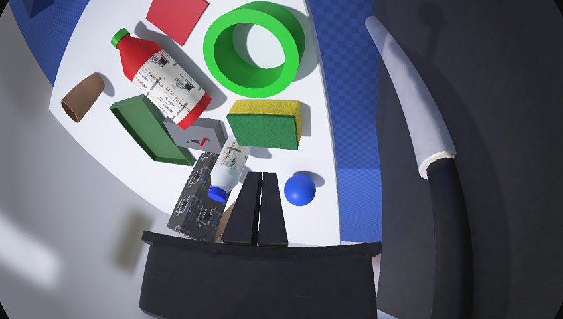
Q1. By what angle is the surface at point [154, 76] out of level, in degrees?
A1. 48

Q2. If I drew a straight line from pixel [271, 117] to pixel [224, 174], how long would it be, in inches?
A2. 4.8

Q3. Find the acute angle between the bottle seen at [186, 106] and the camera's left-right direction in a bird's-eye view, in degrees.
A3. 55

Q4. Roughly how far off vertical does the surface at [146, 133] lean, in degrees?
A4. 90

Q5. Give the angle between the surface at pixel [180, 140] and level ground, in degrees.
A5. 0

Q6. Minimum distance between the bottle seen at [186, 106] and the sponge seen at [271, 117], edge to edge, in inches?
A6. 1.2

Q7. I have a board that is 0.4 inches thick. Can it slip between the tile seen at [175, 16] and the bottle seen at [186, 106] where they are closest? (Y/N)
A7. Y

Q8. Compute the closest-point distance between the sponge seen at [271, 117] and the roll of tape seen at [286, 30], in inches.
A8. 1.4

